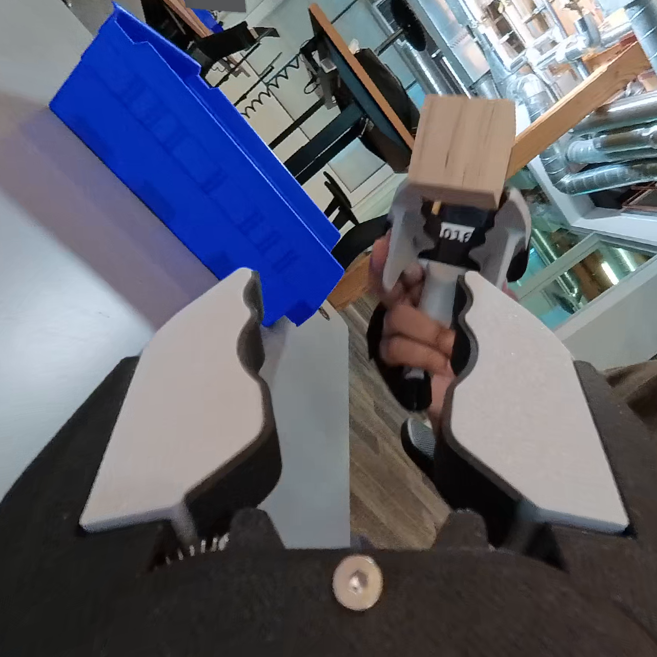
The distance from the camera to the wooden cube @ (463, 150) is 0.17 metres.
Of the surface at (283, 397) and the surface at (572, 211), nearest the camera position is the surface at (283, 397).
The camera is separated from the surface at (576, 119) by 2.56 metres.
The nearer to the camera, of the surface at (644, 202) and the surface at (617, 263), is the surface at (644, 202).
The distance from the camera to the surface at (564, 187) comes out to 3.75 metres.
